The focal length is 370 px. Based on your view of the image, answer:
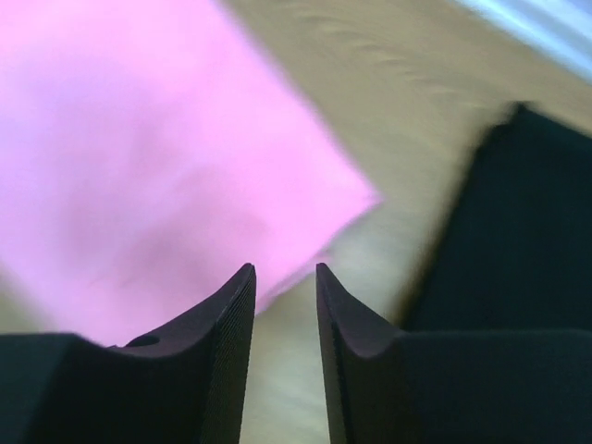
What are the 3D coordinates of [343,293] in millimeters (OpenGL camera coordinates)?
(14, -21, -110)

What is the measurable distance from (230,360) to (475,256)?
0.627ft

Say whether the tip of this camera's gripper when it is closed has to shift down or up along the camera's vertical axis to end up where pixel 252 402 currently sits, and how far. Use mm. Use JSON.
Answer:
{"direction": "down", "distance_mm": 104}

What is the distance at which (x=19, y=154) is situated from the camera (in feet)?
0.798

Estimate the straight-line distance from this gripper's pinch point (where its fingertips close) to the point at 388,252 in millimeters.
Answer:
123

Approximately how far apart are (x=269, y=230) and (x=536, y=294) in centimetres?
17.2

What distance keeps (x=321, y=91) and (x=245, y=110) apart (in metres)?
0.053

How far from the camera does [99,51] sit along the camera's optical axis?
0.789 ft

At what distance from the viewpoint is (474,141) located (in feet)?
0.829

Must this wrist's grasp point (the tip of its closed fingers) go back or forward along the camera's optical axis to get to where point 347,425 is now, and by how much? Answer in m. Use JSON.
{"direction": "back", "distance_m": 0.082}

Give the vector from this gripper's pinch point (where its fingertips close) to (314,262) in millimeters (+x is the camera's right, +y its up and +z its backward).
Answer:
(16, -6, -102)

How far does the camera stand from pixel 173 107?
24.6 centimetres

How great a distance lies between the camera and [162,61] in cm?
24.3

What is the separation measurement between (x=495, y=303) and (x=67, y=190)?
28.8cm

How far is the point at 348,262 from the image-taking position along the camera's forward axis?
252mm

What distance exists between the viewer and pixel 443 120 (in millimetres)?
252

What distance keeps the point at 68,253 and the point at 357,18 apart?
0.254 metres

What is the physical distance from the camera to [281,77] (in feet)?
0.813

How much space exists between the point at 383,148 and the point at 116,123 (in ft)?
0.597

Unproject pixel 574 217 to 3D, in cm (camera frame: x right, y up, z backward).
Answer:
(16.8, 0.4, -22.0)

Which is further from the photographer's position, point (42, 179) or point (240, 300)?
point (42, 179)

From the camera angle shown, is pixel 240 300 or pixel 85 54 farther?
pixel 85 54

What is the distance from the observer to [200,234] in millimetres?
249

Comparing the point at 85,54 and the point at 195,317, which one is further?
the point at 85,54

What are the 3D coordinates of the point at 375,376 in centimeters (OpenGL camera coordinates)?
(1.0, -1.9, -4.5)
